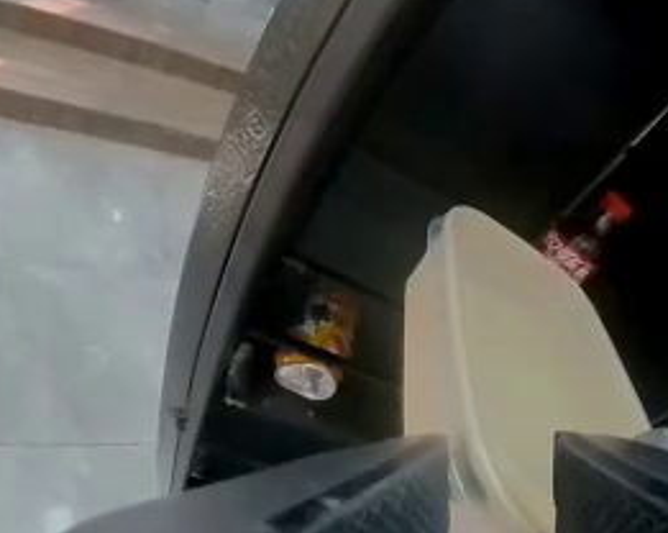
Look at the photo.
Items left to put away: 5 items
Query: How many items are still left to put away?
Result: There are 5 items left to put away.
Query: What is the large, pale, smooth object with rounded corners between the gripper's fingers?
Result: a plastic container
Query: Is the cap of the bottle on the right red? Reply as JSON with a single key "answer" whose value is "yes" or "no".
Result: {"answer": "yes"}
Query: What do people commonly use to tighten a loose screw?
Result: a screwdriver
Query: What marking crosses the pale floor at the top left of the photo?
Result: brown stripes
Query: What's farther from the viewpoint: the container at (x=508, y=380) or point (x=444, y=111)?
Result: point (x=444, y=111)
